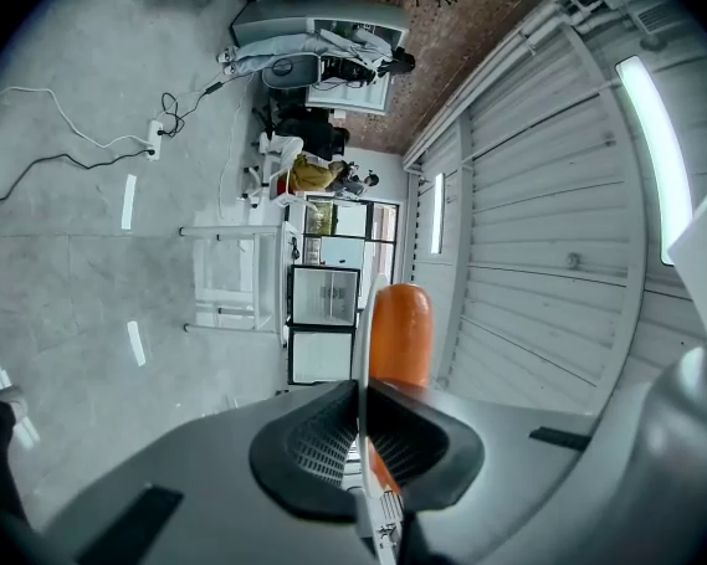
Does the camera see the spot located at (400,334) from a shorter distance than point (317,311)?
yes
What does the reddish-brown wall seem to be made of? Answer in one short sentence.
It seems to be made of brick.
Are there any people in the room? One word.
Yes
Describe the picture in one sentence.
A gripper with black fingers holds a thin white object beside a rounded orange one, in a sideways view of a large room with people, tables, monitors and bright ceiling lights.
